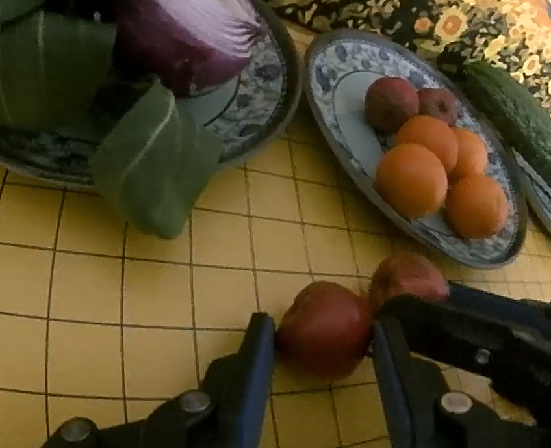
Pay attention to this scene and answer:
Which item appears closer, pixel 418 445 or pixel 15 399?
pixel 418 445

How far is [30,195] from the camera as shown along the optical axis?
119mm

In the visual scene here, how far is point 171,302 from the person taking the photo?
12.6cm

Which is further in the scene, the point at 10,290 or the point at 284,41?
the point at 284,41

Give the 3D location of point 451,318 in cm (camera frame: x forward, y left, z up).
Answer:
(11.6, -5.6, -3.0)

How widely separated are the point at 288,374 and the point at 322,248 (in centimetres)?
5.6

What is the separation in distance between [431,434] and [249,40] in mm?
139

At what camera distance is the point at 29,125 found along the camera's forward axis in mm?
96

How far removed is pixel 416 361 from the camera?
0.093m

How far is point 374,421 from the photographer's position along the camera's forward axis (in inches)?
5.30

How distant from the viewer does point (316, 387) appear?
0.132 meters

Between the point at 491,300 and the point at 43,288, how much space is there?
164mm

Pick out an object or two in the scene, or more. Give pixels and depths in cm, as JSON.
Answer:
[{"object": "yellow grid mat", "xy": [90, 275], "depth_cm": 11.8}]

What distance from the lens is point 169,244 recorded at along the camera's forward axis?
0.446 ft

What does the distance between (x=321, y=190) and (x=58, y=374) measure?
13.2cm

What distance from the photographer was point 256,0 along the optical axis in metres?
0.202

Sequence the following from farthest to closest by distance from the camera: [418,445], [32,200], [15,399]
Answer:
[32,200]
[15,399]
[418,445]

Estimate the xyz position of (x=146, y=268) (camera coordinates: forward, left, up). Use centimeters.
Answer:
(12.8, 4.3, -1.5)
